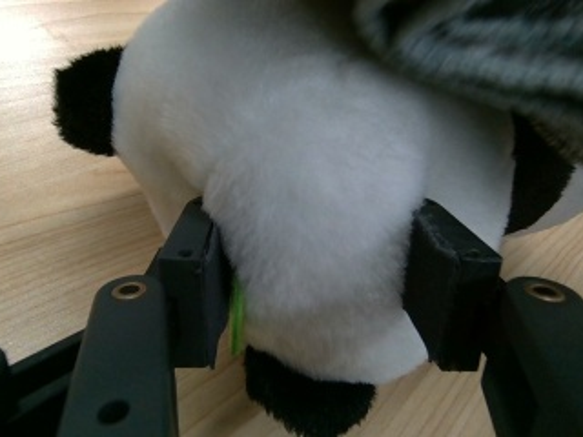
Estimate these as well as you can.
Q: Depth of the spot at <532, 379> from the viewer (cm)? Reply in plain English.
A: Along the camera's viewing axis, the spot at <532, 379> is 5.6 centimetres out.
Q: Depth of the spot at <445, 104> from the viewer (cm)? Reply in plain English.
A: Along the camera's viewing axis, the spot at <445, 104> is 10.4 centimetres out.
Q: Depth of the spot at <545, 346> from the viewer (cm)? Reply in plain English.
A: Along the camera's viewing axis, the spot at <545, 346> is 5.6 centimetres out.
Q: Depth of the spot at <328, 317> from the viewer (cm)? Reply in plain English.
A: Along the camera's viewing axis, the spot at <328, 317> is 10.1 centimetres out.
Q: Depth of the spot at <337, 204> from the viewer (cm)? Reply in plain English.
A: Along the camera's viewing axis, the spot at <337, 204> is 9.3 centimetres out.
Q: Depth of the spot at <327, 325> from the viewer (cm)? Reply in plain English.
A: Along the camera's viewing axis, the spot at <327, 325> is 10.2 centimetres out.
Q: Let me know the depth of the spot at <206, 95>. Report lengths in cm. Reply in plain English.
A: Along the camera's viewing axis, the spot at <206, 95> is 9.9 centimetres out.
